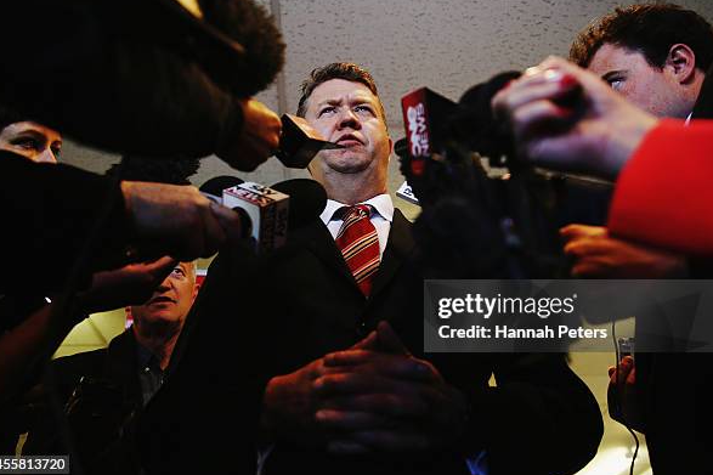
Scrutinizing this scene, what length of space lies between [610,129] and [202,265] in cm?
328

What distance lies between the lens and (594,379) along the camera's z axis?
13.1 feet

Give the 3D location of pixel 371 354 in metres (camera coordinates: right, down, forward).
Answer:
(0.02, 0.20, 1.07)

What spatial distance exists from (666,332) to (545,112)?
22.6 inches

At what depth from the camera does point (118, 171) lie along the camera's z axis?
0.82 meters

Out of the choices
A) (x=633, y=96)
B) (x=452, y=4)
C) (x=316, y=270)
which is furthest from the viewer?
(x=452, y=4)

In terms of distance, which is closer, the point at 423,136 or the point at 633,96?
the point at 423,136

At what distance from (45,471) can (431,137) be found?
1.15 metres

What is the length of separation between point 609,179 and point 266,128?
49cm

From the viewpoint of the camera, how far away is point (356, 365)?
3.48ft

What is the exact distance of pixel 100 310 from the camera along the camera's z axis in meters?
1.17

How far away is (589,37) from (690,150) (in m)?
1.23

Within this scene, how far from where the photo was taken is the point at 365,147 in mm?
1710

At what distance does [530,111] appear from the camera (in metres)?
0.67

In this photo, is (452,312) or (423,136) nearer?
(423,136)

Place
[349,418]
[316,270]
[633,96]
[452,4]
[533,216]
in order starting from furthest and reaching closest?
[452,4] > [633,96] > [316,270] > [349,418] > [533,216]

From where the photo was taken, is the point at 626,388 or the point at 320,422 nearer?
the point at 320,422

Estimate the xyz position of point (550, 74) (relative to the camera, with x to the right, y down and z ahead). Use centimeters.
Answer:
(21, -17, 68)

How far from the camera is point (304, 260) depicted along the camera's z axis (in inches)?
54.0

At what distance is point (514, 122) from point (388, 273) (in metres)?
0.66

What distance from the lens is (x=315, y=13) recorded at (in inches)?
80.4

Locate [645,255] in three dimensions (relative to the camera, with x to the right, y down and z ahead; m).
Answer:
(0.38, 0.02, 0.85)

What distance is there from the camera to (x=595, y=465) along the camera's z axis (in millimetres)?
3846
